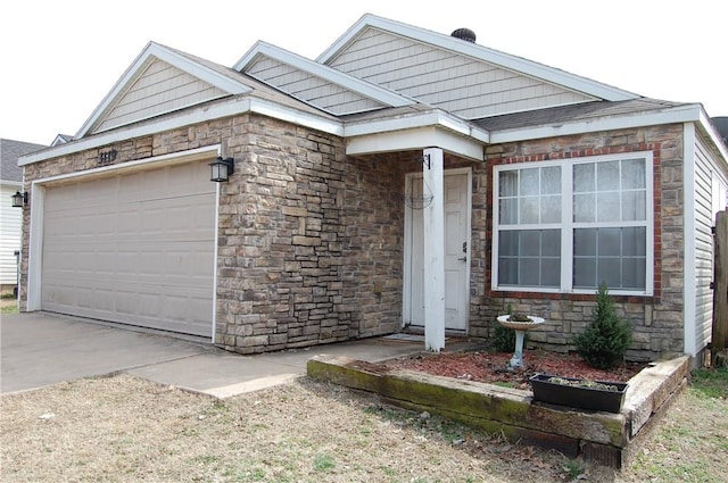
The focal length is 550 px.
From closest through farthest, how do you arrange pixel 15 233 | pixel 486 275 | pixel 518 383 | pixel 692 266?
pixel 518 383
pixel 692 266
pixel 486 275
pixel 15 233

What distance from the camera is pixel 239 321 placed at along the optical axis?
6.10 metres

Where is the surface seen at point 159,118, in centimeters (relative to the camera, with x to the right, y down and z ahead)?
(-271, -163, 730)

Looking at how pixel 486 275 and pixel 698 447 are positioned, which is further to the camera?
pixel 486 275

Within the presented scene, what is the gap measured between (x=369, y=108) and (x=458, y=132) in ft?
7.17

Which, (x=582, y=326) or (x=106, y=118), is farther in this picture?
(x=106, y=118)

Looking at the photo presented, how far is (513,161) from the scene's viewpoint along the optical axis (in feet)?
23.6

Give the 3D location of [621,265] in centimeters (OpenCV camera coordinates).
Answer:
(301, 28, 644)

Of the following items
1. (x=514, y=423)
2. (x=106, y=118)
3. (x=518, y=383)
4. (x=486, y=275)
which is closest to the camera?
(x=514, y=423)

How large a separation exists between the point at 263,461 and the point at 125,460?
31.5 inches

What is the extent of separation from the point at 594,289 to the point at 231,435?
4.73 meters

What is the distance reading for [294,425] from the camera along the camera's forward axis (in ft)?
12.6

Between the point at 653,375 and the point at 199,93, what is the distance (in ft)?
22.8

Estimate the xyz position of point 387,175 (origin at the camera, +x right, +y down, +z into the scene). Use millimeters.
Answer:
(341, -965, 8062)

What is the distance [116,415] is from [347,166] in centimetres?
438

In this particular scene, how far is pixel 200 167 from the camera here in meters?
7.03

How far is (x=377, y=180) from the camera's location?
311 inches

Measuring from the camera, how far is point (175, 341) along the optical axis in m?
6.77

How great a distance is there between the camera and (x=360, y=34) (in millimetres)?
10383

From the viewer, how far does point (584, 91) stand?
7.82 m

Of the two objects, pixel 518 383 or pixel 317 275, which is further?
pixel 317 275

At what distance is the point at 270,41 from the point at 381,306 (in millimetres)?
5576

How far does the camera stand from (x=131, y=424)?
3838 millimetres
